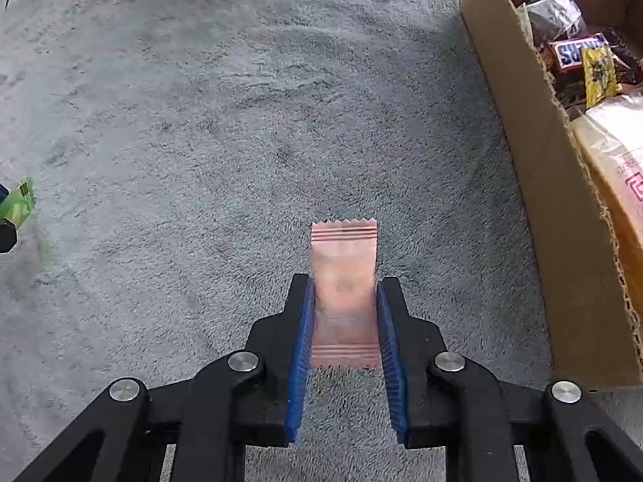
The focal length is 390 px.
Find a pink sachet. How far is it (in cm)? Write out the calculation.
Pixel: (343, 247)
Edge pixels: (344, 221), (345, 366)
Apparent span = √((345 − 344)² + (366 − 221)²) = 145 px
Physical span ≈ 4.9 cm
Distance = focal length × physical span ÷ apparent span = 390 × 4.9 ÷ 145 = 13.2 cm
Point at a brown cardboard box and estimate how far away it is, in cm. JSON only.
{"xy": [601, 347], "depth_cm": 10.4}
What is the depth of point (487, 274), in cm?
16.1
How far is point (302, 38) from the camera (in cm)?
23.2
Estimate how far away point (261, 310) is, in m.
0.158
